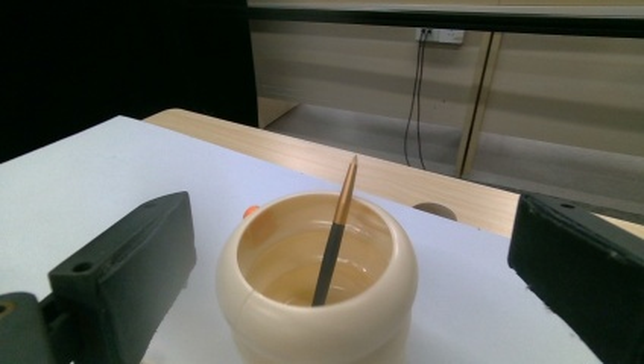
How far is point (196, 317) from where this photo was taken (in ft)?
0.80

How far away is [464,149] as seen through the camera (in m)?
1.45

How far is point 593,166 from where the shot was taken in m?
1.32

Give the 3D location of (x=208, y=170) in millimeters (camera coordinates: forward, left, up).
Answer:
(412, 141, 13)

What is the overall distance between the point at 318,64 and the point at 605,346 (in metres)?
1.58

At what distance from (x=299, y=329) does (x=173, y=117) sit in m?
0.57

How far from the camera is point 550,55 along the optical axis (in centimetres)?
112.6

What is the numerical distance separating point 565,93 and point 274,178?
1239 mm

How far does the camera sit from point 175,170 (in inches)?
16.37

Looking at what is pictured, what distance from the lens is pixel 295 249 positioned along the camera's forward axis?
0.21 m

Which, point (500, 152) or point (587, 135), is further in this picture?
point (500, 152)

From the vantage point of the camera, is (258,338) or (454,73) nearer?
(258,338)

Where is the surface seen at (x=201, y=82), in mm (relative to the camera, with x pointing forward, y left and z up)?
(1137, 416, 341)

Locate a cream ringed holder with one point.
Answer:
(321, 288)

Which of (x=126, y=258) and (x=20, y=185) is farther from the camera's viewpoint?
(x=20, y=185)

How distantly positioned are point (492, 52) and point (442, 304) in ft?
4.04

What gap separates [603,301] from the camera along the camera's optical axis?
6.4 cm

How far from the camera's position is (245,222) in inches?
7.11
